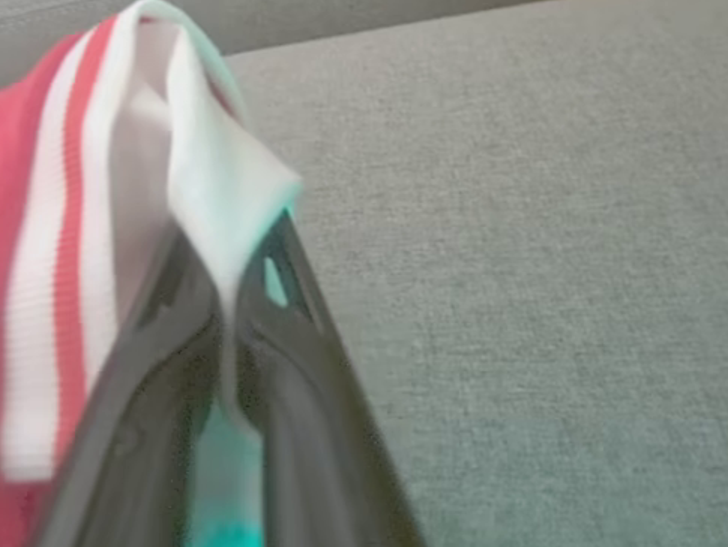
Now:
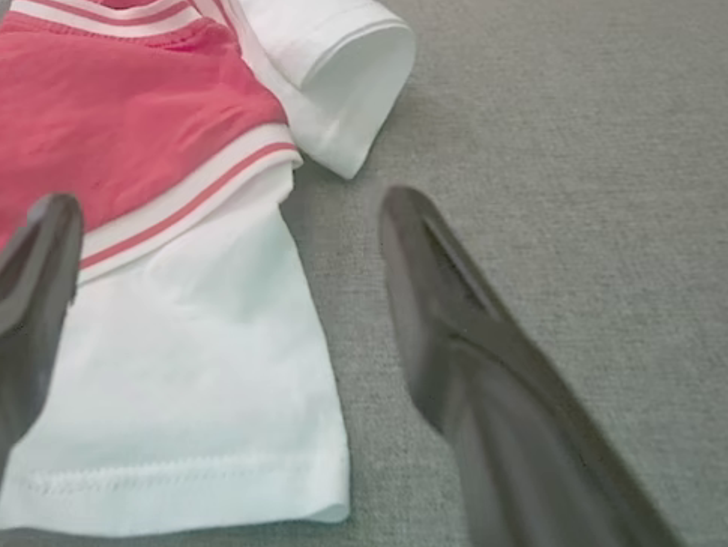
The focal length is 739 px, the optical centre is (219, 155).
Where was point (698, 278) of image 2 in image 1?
out of view
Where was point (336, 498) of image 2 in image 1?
out of view
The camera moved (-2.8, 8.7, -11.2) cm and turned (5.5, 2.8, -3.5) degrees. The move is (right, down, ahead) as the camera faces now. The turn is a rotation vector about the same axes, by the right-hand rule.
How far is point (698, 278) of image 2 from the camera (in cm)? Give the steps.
In image 1: out of view, so can't triangulate
Depth by eye ~ 21.4 cm
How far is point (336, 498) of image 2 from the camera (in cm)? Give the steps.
In image 1: out of view, so can't triangulate
Depth by eye ~ 17.6 cm
